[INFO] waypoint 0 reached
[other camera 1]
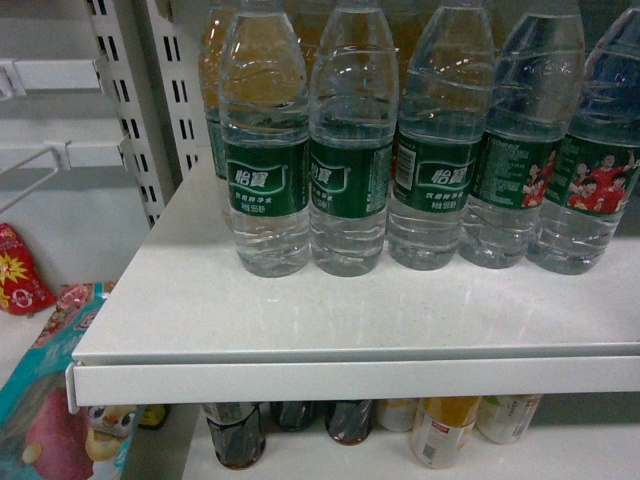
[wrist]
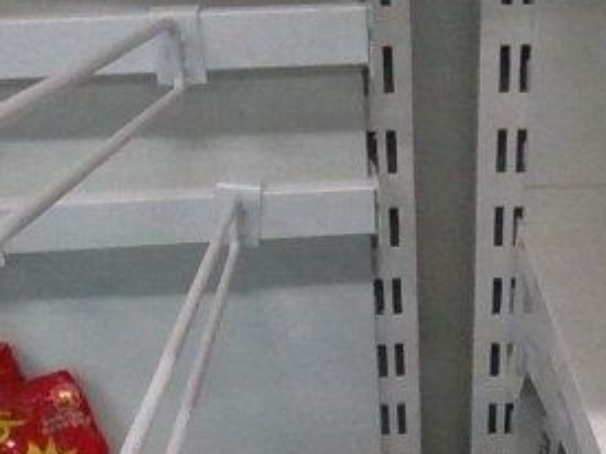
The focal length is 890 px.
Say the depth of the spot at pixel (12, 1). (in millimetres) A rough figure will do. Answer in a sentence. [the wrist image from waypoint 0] I'd say 496 mm.
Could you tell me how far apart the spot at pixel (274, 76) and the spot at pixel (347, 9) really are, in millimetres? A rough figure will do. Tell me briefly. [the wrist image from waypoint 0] Looks like 62 mm.
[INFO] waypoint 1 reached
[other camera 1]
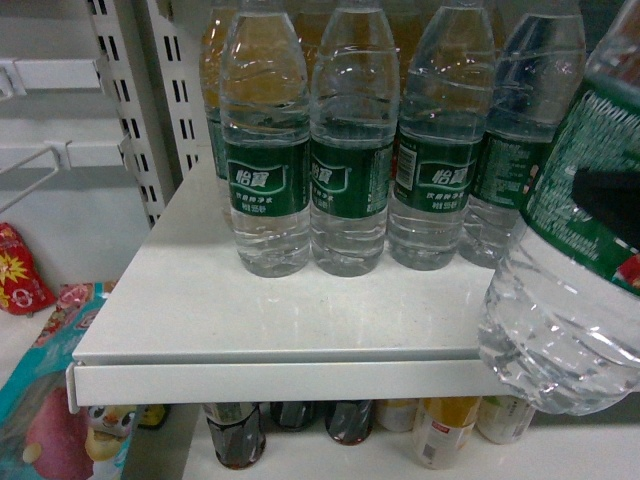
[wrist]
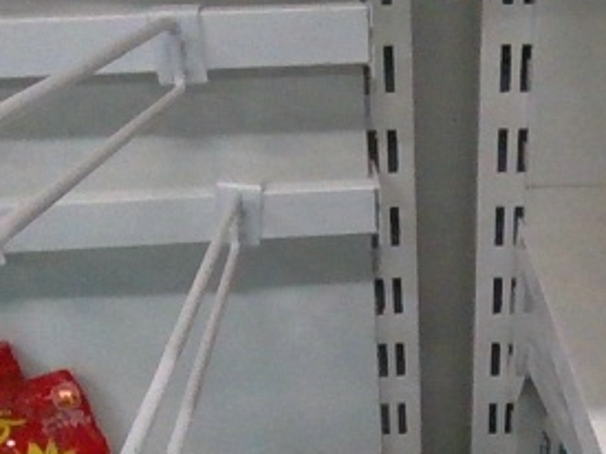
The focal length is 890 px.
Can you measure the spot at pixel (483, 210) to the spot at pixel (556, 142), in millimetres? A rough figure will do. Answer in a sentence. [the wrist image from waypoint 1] The distance is about 61 mm.
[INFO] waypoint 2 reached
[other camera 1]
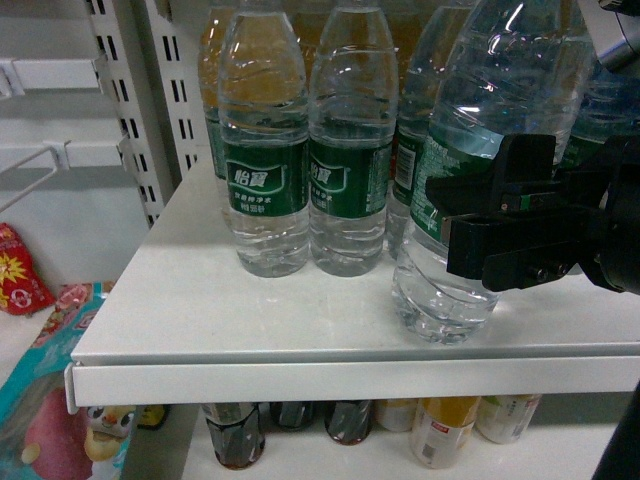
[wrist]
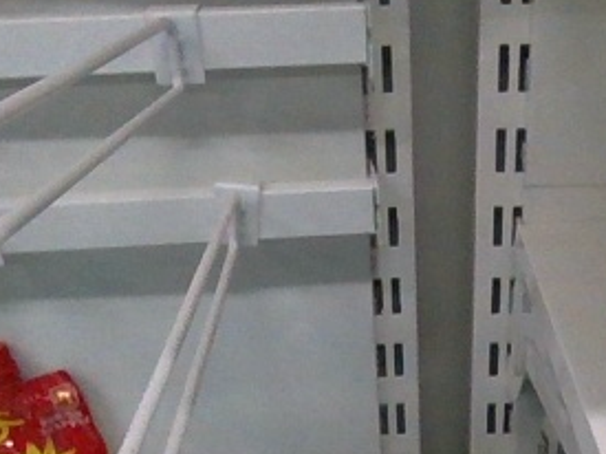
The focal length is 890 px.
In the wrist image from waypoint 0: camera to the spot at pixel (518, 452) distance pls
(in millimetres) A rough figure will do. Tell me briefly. 617 mm from the camera.
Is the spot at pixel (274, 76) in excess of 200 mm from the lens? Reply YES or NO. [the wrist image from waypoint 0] YES
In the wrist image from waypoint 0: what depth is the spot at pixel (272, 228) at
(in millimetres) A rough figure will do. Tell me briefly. 521 mm from the camera.
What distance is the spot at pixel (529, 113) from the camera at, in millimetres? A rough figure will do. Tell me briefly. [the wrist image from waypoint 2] Estimated at 521 mm.
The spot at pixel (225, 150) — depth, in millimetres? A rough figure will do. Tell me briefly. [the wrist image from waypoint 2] About 526 mm from the camera.
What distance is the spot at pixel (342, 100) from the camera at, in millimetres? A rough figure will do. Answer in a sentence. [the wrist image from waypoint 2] The depth is 519 mm.
